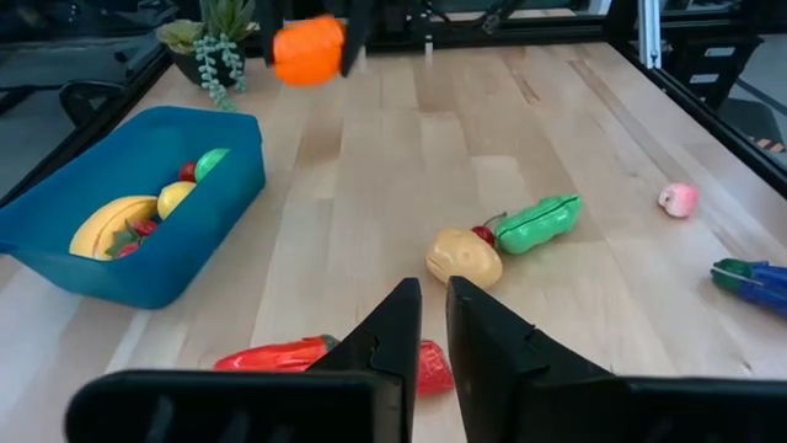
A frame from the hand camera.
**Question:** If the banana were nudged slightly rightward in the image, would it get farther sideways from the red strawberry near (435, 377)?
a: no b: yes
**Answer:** a: no

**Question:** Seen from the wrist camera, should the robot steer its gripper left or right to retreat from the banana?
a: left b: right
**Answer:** b: right

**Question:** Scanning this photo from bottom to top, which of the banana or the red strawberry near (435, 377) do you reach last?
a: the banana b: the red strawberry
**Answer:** a: the banana

